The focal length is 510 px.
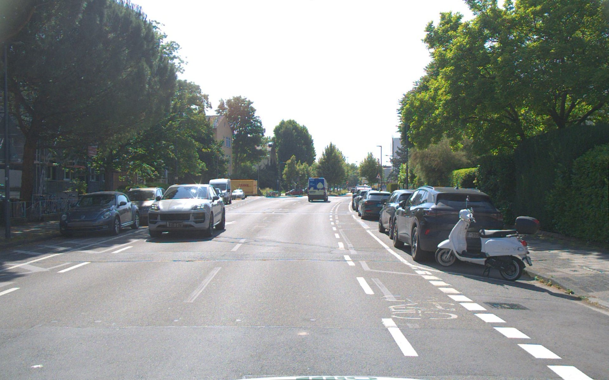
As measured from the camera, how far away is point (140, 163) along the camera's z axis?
128 ft

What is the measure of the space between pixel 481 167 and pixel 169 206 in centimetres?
1269

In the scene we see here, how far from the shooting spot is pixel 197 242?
15.0 m

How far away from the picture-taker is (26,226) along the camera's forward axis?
20.7 m

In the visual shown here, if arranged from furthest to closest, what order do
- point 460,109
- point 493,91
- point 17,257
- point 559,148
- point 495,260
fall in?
point 460,109
point 493,91
point 559,148
point 17,257
point 495,260

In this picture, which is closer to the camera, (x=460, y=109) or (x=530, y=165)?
(x=530, y=165)

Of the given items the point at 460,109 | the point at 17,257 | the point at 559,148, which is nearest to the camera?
the point at 17,257

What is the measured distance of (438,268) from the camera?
10216 millimetres

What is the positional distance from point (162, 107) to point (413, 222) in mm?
17706

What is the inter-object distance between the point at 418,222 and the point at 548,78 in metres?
7.60

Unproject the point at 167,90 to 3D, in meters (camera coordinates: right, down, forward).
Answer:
(-6.54, -4.26, 23.57)

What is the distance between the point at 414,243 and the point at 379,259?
101 centimetres

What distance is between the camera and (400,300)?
7.17 meters

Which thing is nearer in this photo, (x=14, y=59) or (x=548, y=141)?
(x=548, y=141)

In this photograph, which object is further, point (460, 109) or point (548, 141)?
point (460, 109)

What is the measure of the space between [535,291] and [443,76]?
11.1 metres

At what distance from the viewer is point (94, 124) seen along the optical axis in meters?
23.4

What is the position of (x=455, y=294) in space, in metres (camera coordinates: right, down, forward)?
(2.13, 1.50, 7.49)

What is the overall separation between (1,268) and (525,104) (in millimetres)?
14788

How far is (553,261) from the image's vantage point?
1106 centimetres

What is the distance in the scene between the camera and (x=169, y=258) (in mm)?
11276

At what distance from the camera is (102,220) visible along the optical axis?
1711 cm

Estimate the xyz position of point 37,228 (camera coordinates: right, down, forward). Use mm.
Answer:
(-10633, 1537, 20031)
